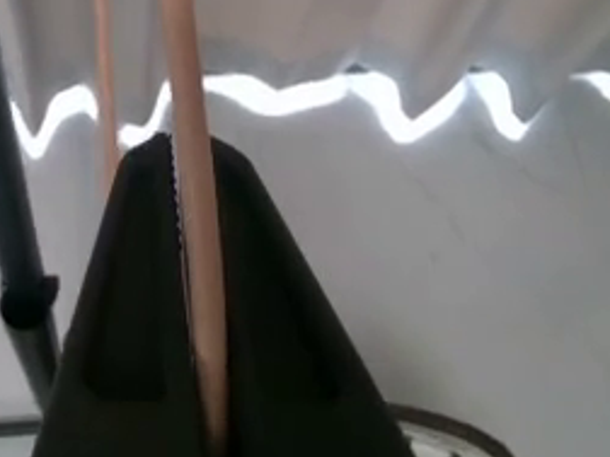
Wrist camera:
true distance pixel (x=514, y=126) to pixel (x=354, y=73) (feet):
1
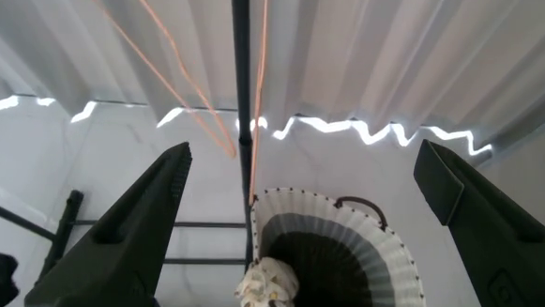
true distance pixel (x=444, y=102) to pixel (x=354, y=283) (feet):
3
